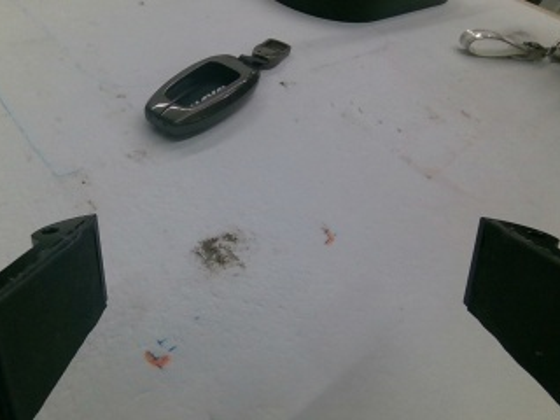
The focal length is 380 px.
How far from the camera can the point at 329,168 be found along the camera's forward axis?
22.8cm

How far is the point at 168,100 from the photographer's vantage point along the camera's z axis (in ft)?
0.689

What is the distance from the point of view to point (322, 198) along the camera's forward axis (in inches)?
8.25

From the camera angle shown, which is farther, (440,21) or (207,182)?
(440,21)

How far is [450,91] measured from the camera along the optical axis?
33.0 centimetres

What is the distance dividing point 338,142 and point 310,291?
0.113 meters

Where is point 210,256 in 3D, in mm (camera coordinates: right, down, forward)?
(-31, 21, 169)

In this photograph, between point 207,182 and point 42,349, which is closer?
point 42,349

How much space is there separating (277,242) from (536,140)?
24.2 centimetres

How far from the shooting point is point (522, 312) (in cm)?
8.4

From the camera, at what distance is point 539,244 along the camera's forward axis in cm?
8.2

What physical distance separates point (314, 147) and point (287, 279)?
9.8 centimetres

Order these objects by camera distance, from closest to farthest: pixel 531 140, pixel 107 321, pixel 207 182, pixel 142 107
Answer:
pixel 107 321, pixel 207 182, pixel 142 107, pixel 531 140

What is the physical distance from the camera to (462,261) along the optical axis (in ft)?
0.667

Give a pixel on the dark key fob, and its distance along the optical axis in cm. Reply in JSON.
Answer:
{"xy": [202, 93], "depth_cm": 22.5}

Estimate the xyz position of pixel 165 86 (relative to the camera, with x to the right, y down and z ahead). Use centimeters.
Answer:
(-6.7, -7.2, 21.7)

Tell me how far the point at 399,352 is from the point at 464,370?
0.091 ft

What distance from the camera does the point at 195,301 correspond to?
0.502 ft
